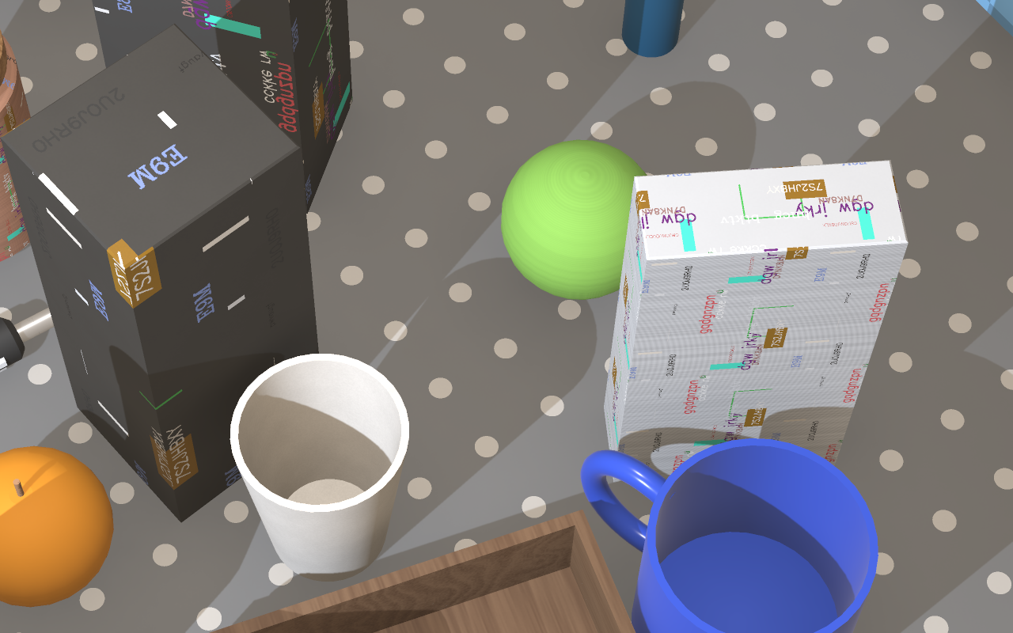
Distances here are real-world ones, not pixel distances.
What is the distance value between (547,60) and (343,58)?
105 millimetres

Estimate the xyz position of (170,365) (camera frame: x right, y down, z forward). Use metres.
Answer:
(-0.120, 0.018, 0.826)

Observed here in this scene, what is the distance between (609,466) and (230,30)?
22.5cm

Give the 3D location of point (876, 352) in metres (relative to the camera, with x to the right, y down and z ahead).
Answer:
(0.156, 0.015, 0.974)

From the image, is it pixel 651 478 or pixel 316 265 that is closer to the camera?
pixel 651 478

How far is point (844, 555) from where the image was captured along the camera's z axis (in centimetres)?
88.1

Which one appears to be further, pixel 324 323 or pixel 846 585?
pixel 324 323

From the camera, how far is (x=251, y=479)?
84.2cm

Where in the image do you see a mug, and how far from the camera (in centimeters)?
[742,540], 92.4 centimeters

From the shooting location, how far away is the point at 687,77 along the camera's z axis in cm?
104.4

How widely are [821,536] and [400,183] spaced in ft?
0.820

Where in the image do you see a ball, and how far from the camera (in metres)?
(570, 217), 0.931 metres

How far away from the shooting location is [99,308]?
0.817m

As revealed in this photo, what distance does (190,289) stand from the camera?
2.616 ft

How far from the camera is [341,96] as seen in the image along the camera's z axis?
3.302 ft

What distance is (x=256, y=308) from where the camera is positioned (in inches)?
33.14

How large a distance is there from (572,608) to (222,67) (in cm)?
25.7

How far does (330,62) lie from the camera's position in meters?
0.968
